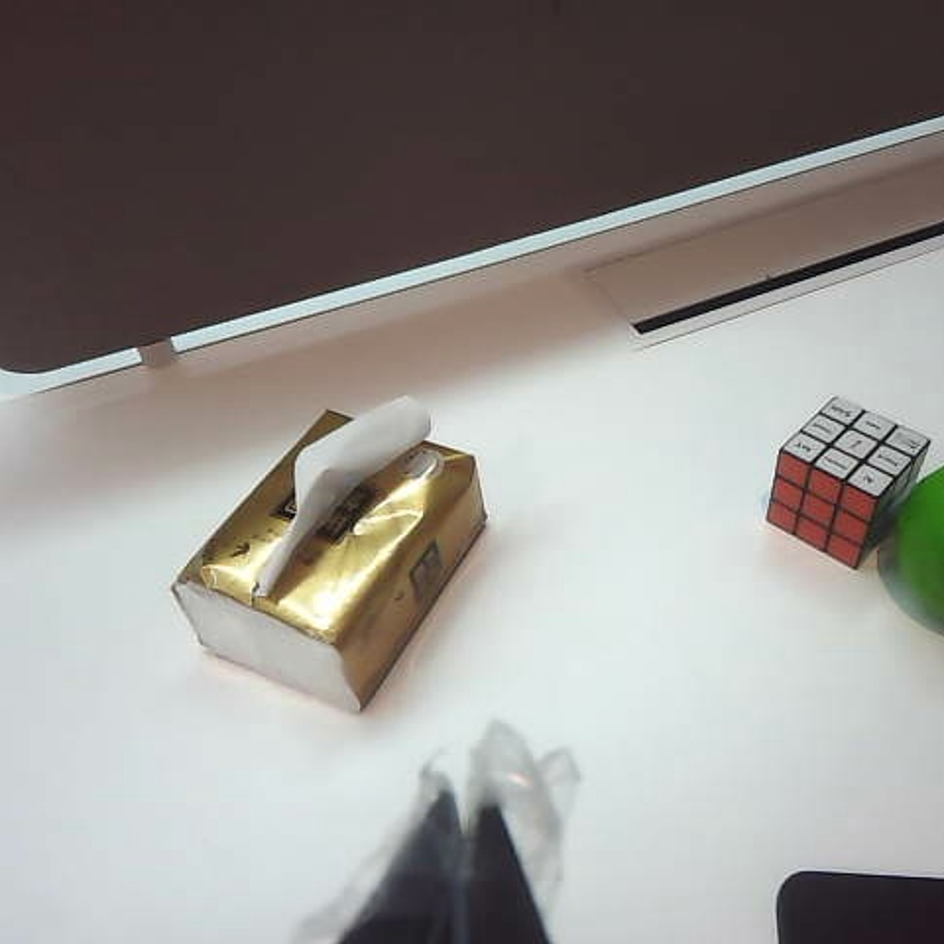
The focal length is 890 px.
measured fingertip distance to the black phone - 0.32m
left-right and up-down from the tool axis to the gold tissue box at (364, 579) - 0.08m left / 0.17m down
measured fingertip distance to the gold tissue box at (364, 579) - 0.34m
